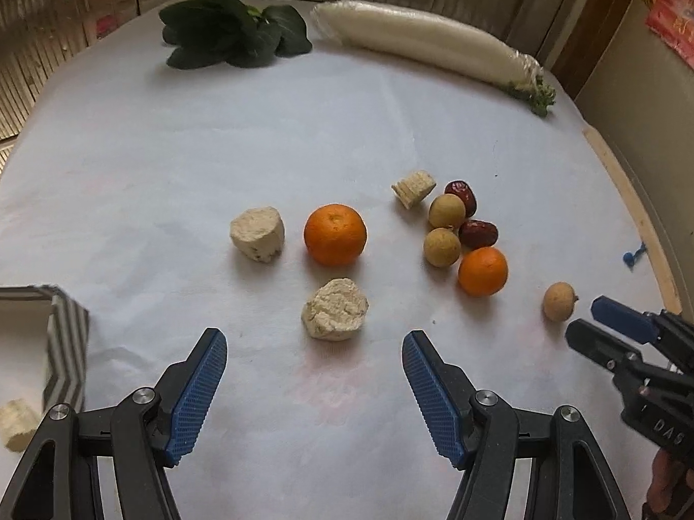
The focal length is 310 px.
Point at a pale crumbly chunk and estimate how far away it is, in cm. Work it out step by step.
Location: (332, 314)
Edges: (308, 331), (362, 293)
Size in pixels = √((362 - 308)² + (331 - 293)²) = 66 px
Physical size ≈ 3.3 cm
Distance from the camera = focal length × physical size / size in pixels = 310 × 3.3 / 66 = 15.5 cm
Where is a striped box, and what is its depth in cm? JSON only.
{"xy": [67, 323], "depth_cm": 11.8}
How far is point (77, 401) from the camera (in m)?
0.11
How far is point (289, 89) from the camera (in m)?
0.25
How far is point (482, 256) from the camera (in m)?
0.16
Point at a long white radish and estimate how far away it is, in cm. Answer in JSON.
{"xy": [425, 37], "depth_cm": 27.5}
